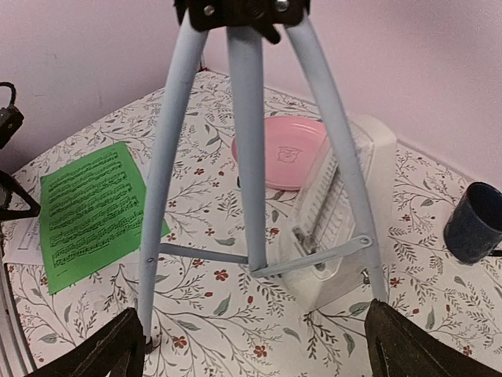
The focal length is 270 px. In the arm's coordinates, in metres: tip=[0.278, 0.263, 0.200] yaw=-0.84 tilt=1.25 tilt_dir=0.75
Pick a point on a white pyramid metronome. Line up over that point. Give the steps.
White pyramid metronome: at (380, 177)
Spot straight below the gripper: (263, 376)
Gap right in the image: about 0.091 m
Gap up in the image: about 0.102 m
Image right, in the arm's axes = (cos(yaw), sin(yaw)) = (cos(-0.84), sin(-0.84)) = (0.667, -0.745)
Image up, in the arm's axes = (-sin(yaw), cos(yaw)) = (0.745, 0.667)
Move = gap right * image right + gap up * image up = 0.091 * (0.667, -0.745) + 0.102 * (0.745, 0.667) = (0.137, 0.000) m
New position = tip + move = (0.278, 0.263) + (0.137, 0.000) = (0.415, 0.263) m
Distance to move = sqrt(0.137^2 + 0.000^2) = 0.137 m
Already lined up (within 0.02 m)? 0.137 >= 0.02, so no
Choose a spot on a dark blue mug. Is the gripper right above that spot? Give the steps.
Dark blue mug: at (474, 224)
Spot straight below the gripper: (263, 376)
Gap right in the image: about 0.270 m
Gap up in the image: about 0.115 m
Image right, in the arm's axes = (cos(yaw), sin(yaw)) = (cos(-0.84), sin(-0.84)) = (0.667, -0.745)
Image up, in the arm's axes = (-sin(yaw), cos(yaw)) = (0.745, 0.667)
Move = gap right * image right + gap up * image up = 0.270 * (0.667, -0.745) + 0.115 * (0.745, 0.667) = (0.266, -0.124) m
New position = tip + move = (0.278, 0.263) + (0.266, -0.124) = (0.544, 0.139) m
Distance to move = sqrt(0.266^2 + (-0.124)^2) = 0.293 m
Lined up (within 0.02 m)? 0.293 >= 0.02, so no
